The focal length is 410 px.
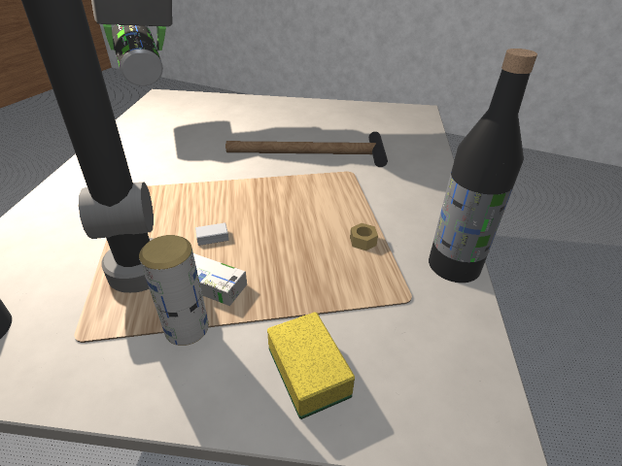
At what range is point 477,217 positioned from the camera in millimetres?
516

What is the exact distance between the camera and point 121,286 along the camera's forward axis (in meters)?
0.548

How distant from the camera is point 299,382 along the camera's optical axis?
1.374 feet

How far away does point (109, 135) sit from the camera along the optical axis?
45.2cm

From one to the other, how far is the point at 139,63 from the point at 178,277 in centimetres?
50.0

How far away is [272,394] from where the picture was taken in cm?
45.1

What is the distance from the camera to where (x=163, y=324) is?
18.66 inches

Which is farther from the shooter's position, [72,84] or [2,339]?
[2,339]

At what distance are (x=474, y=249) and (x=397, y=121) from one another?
0.551m

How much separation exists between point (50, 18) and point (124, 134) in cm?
59.4

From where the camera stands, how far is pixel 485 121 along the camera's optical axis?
1.539ft

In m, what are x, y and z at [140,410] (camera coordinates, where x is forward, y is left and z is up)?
(0.435, 0.180, -0.187)

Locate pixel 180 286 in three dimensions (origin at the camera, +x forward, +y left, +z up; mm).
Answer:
(434, 137, -57)

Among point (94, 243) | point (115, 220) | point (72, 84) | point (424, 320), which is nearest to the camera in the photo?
point (72, 84)

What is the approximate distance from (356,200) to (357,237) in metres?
0.131

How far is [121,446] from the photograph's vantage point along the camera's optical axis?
1.393ft

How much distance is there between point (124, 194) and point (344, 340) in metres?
0.318

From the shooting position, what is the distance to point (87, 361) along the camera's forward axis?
1.575ft

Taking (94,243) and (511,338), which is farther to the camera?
(511,338)

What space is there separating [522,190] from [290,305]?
7.805ft

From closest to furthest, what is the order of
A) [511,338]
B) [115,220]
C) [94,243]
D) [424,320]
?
[115,220], [424,320], [94,243], [511,338]

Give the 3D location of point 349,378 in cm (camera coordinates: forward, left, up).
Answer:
(42.4, -3.9, -14.9)
